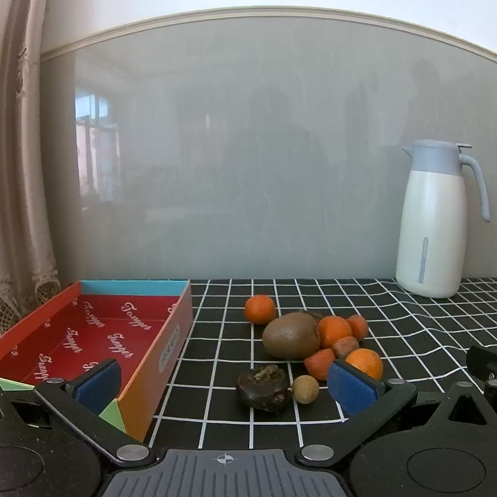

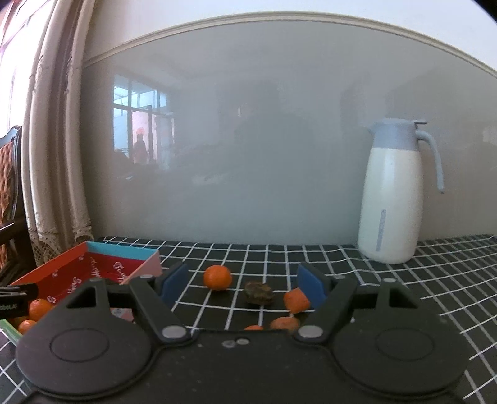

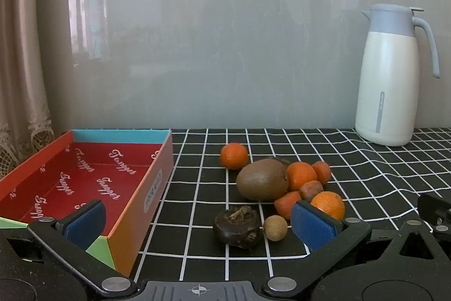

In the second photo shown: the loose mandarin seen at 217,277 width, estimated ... 4.2 centimetres
